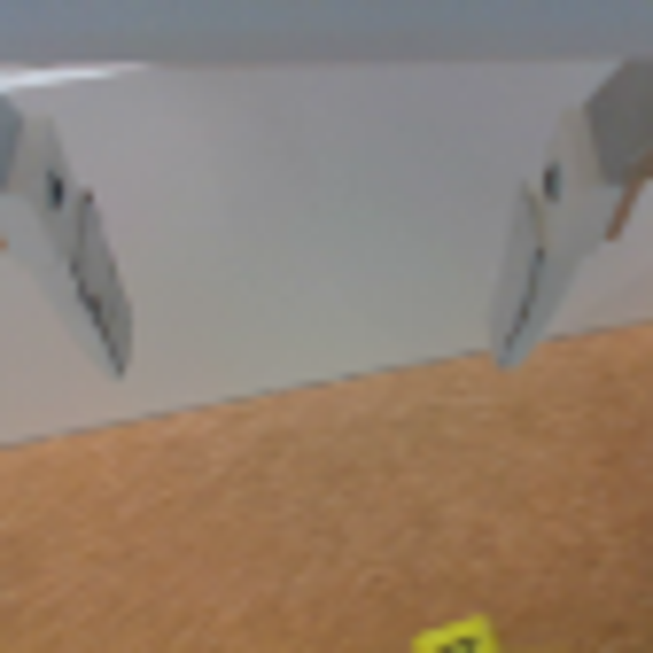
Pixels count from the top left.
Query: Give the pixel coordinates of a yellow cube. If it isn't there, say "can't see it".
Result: (454, 633)
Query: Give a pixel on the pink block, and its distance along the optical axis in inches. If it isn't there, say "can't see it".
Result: can't see it
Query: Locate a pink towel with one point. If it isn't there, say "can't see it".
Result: can't see it
